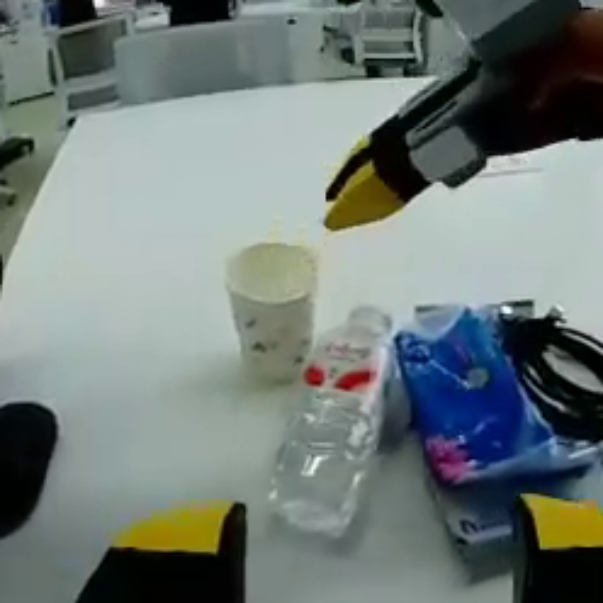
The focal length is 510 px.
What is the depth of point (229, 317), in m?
0.417
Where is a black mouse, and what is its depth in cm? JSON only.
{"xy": [6, 460], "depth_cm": 24.6}
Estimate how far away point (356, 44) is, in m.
3.207
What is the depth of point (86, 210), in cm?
57.2
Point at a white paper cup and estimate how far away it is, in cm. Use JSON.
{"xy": [271, 278], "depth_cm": 36.7}
